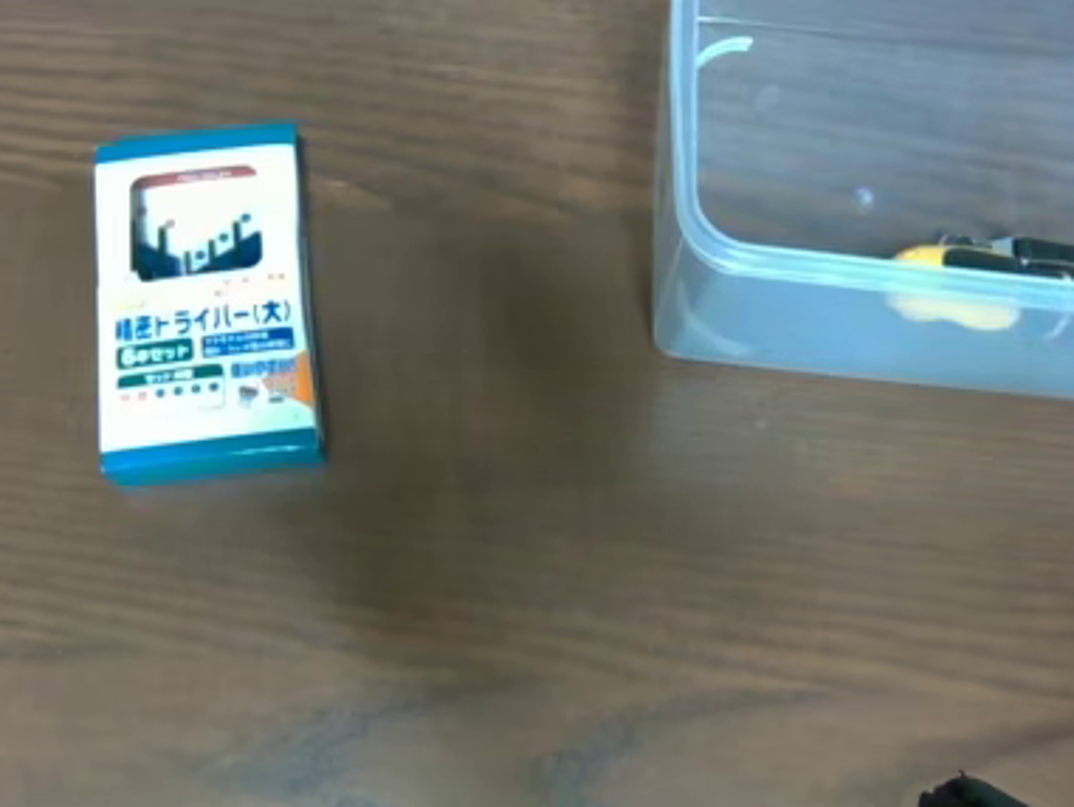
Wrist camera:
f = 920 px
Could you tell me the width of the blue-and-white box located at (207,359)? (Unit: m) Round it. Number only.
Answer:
0.08
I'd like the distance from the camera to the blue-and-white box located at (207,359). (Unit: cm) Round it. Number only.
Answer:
33
